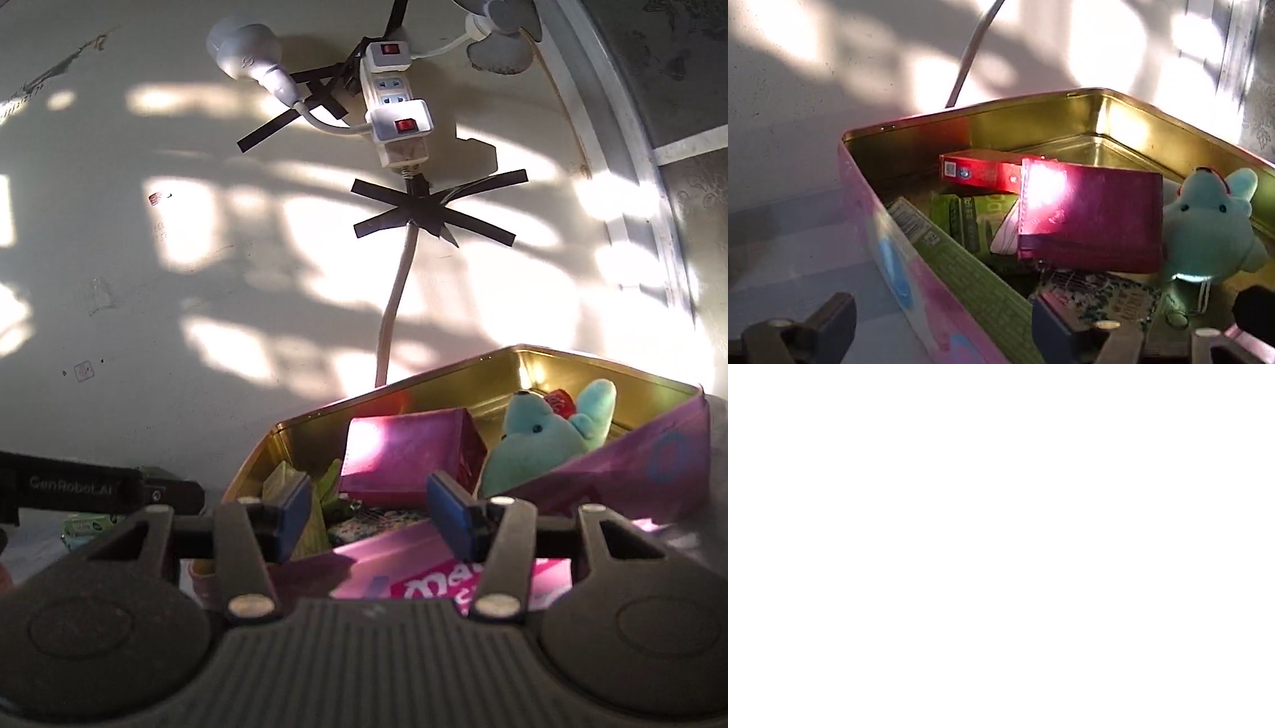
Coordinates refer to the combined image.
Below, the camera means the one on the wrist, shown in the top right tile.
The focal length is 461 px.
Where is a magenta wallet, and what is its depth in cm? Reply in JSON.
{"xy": [1096, 219], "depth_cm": 28.6}
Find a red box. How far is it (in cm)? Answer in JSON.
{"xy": [978, 173], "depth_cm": 38.4}
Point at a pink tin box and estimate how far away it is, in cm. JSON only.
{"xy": [948, 330], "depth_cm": 21.1}
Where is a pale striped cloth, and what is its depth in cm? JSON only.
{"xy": [805, 274], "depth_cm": 32.2}
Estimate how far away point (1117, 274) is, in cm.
28.4
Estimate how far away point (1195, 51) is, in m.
0.551
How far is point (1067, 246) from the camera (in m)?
0.283
